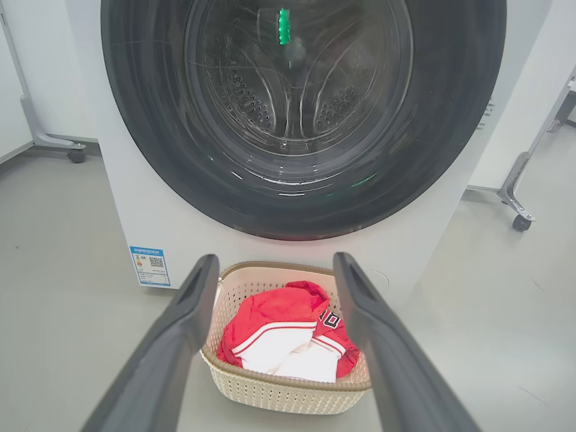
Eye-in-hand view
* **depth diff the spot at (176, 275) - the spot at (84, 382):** 18cm
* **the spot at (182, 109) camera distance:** 44cm
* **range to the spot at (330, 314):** 51cm
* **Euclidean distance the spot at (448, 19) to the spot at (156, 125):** 41cm
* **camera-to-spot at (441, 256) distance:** 100cm
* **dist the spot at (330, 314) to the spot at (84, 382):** 41cm
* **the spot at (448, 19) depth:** 36cm
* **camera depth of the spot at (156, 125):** 43cm
